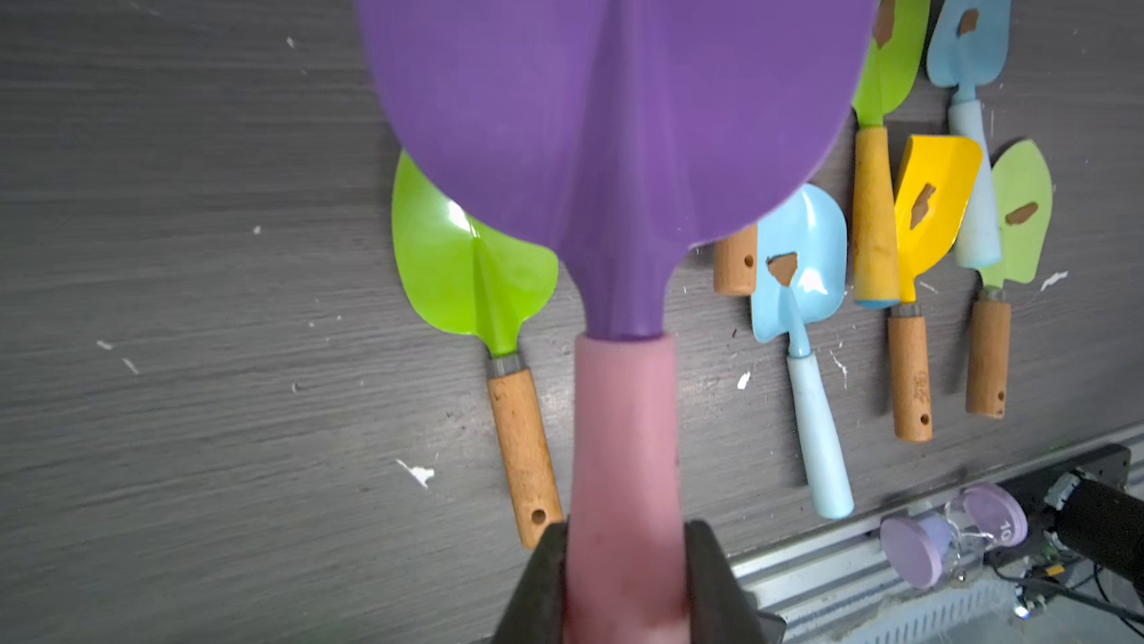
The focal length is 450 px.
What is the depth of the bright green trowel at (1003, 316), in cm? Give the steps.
Actual size: about 19.1 cm
Opposite edges: (989, 416), (1029, 140)
Apparent size = sqrt((1029 - 989)^2 + (416 - 140)^2) = 279 px
Depth = focal length * actual size / apparent size = 450 * 19.1 / 279 = 30.8 cm
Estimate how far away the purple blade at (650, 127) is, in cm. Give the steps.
Actual size: about 7.0 cm
Opposite edges: (394, 127), (839, 127)
Apparent size = 839 - 394 = 445 px
Depth = focal length * actual size / apparent size = 450 * 7.0 / 445 = 7.1 cm
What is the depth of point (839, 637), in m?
0.342
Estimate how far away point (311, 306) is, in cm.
19.6
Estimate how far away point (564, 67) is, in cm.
6.8
